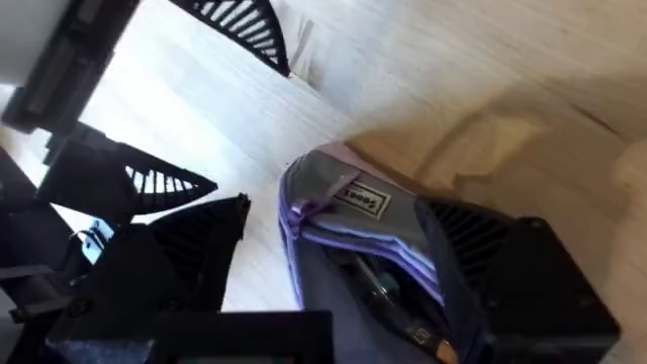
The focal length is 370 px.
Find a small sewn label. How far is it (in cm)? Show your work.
Pixel: (360, 196)
Endpoints: (345, 189), (385, 208)
Span in the image = sqrt((385 - 345)^2 + (208 - 189)^2) = 44 px
True span: about 3.1 cm
Depth = focal length * true span / span in the image = 370 * 3.1 / 44 = 26.1 cm
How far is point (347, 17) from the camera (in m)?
0.301
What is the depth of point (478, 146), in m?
0.267
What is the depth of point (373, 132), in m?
0.301
